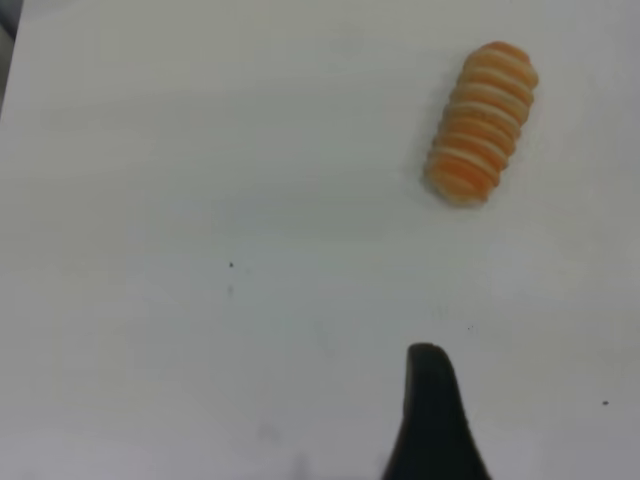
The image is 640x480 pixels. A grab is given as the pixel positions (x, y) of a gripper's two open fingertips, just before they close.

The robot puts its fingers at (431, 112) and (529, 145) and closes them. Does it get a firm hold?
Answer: Yes

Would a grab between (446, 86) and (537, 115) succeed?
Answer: Yes

